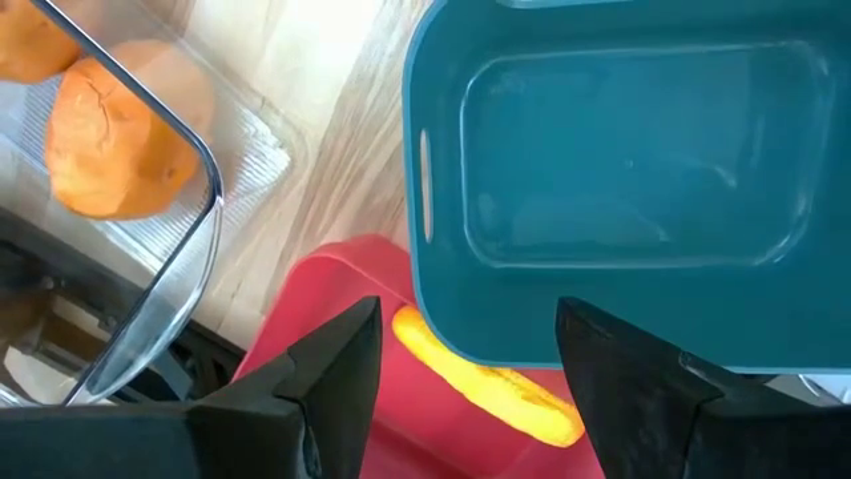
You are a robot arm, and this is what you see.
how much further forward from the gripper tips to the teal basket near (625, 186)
About 13.2 cm.
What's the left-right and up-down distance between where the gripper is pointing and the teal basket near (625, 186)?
9.5 cm right, then 0.5 cm up.
